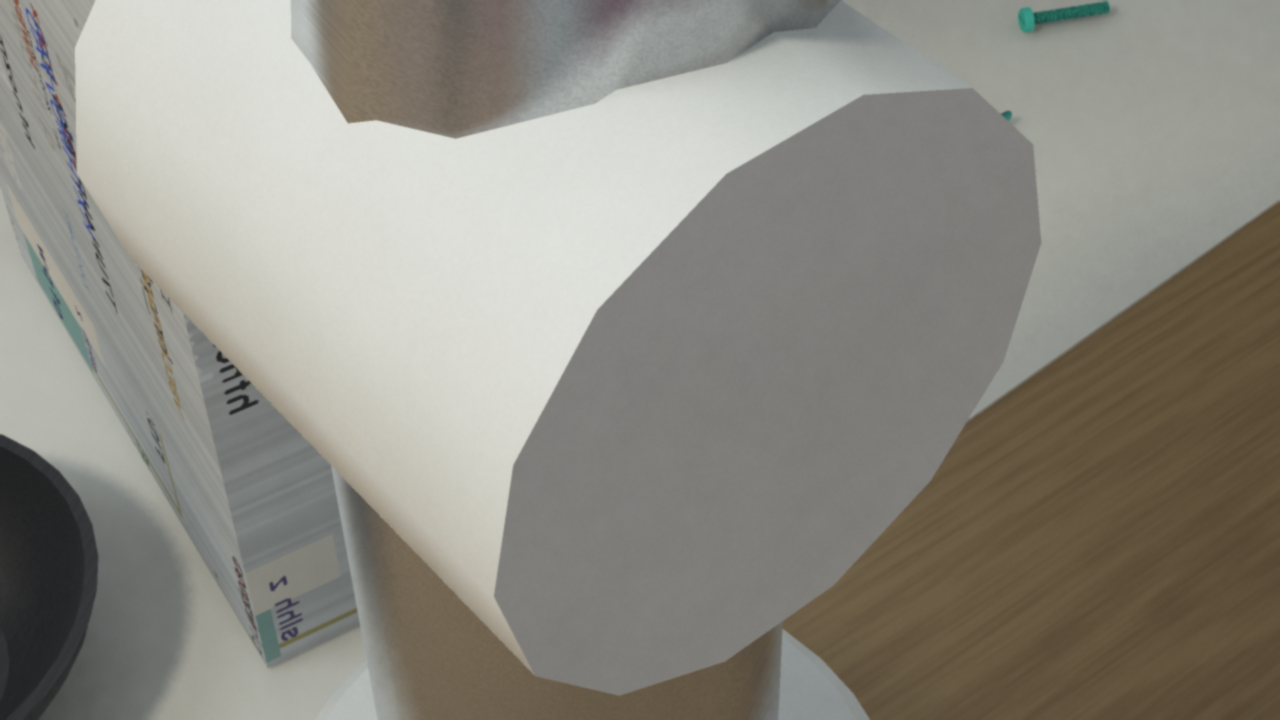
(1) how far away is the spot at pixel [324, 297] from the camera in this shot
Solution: 28.2 cm.
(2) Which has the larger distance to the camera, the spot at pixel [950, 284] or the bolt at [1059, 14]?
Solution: Probably the bolt at [1059, 14].
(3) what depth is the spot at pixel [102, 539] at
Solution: About 53.8 cm.
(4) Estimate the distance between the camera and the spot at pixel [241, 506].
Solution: Close to 46.9 cm.
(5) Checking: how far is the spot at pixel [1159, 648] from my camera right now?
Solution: About 51.1 cm.
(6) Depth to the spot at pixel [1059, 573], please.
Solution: Its depth is about 52.7 cm.
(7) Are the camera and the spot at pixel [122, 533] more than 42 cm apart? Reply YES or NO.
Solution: YES
